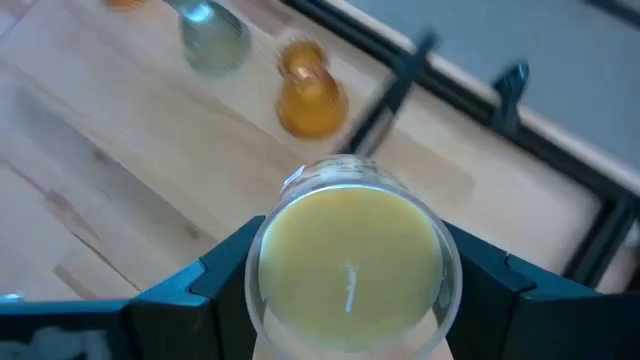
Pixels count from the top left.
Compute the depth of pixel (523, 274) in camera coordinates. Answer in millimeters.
around 66 mm
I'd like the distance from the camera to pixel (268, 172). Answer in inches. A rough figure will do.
around 12 in
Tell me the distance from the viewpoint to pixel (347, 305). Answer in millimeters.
around 82 mm
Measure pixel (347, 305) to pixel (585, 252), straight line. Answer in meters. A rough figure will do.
around 0.34 m
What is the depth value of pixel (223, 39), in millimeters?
around 308 mm
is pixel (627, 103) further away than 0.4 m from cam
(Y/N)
Y
